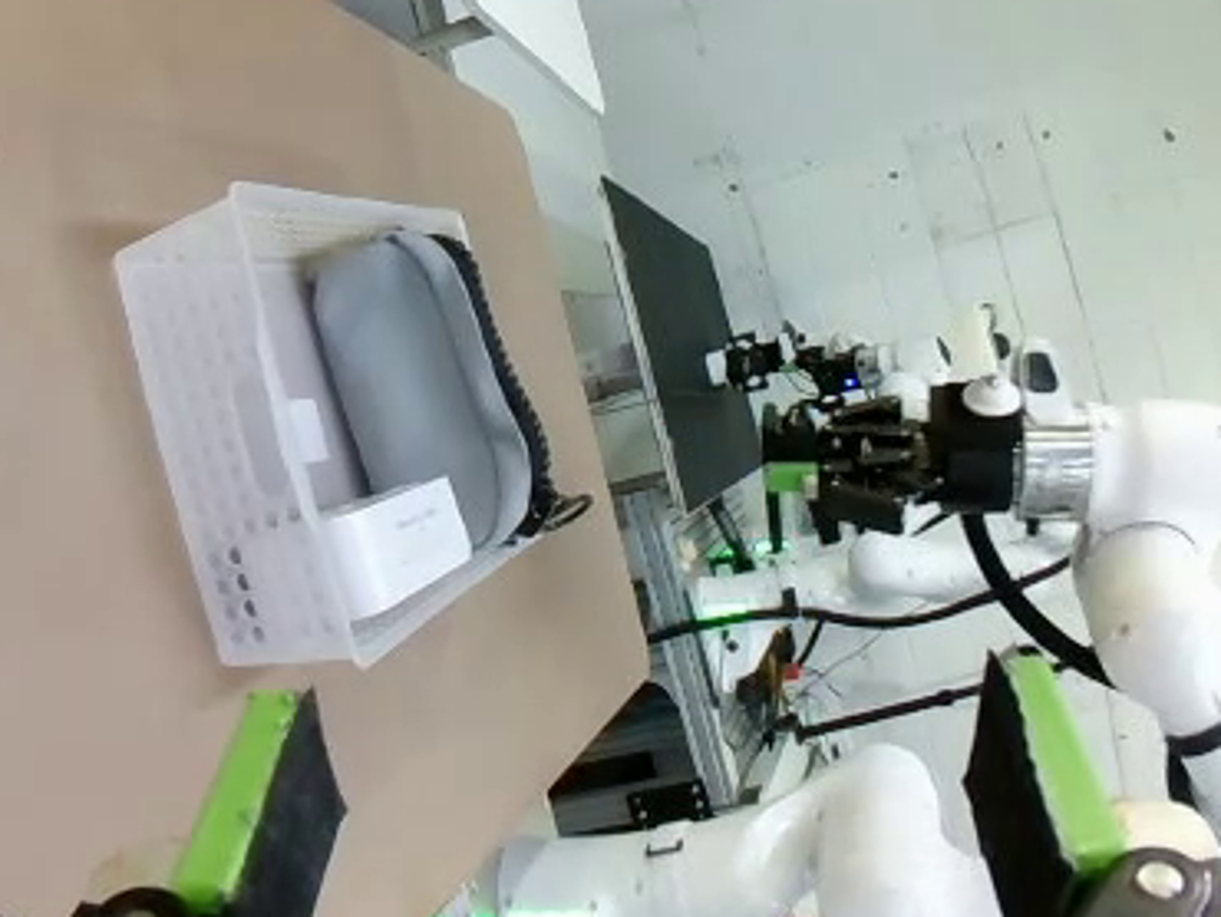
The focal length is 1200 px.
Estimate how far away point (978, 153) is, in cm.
341.9
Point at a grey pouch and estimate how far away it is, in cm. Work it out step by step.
Position in the image: (397, 305)
Opposite edges: (373, 241), (488, 546)
Size in the image = √((488 - 373)² + (546 - 241)²) = 326 px
Actual size ≈ 18.4 cm
Depth = focal length × actual size / size in the image = 1200 × 18.4 / 326 = 67.7 cm
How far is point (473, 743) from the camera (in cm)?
74.6
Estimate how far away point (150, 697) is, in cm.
46.2
